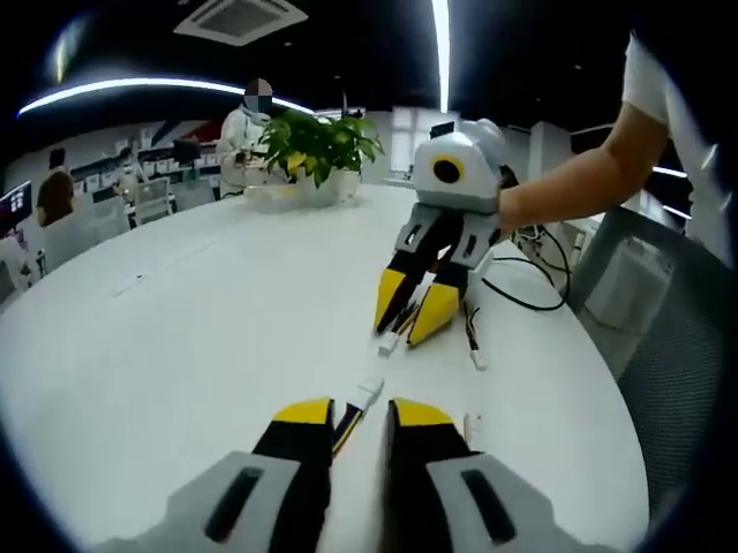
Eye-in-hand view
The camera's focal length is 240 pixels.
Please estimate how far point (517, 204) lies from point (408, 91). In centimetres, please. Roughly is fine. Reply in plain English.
The real-world distance between point (517, 204) and point (408, 91) is approximately 528 centimeters.

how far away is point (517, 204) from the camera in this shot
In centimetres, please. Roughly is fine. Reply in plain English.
From where the picture was taken, point (517, 204) is about 23 centimeters away.

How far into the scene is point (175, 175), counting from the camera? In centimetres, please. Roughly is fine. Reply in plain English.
In camera coordinates, point (175, 175) has a depth of 329 centimeters.

